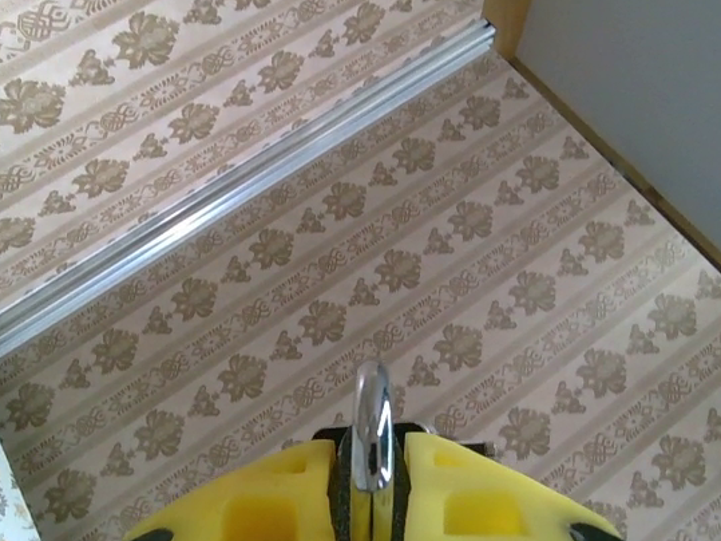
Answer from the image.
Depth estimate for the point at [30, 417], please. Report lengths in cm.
72.3
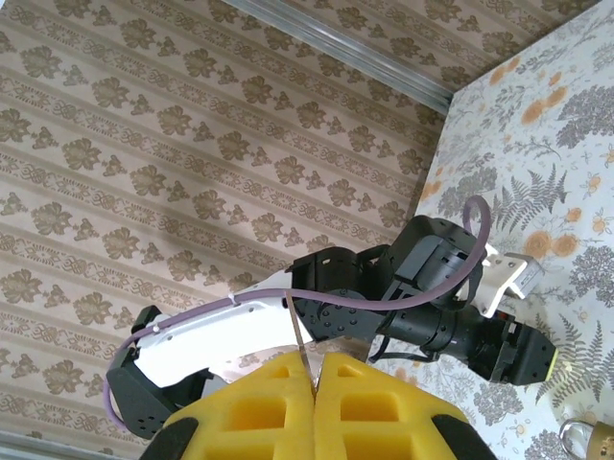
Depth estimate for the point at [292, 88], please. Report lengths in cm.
87.0
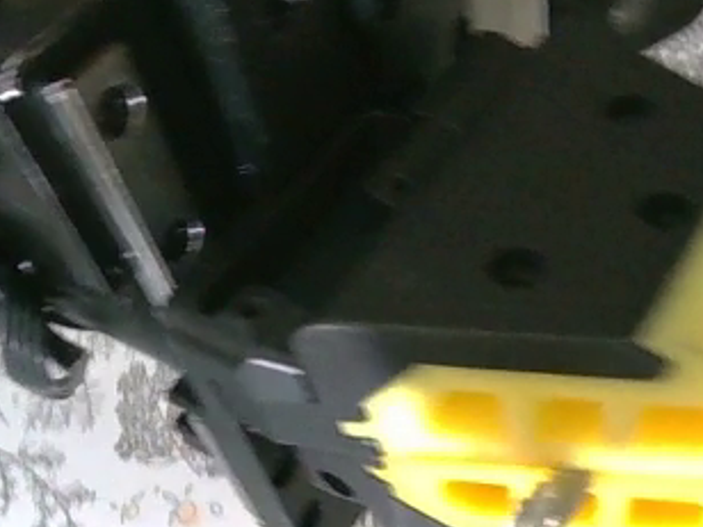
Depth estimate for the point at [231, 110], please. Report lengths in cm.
10.9
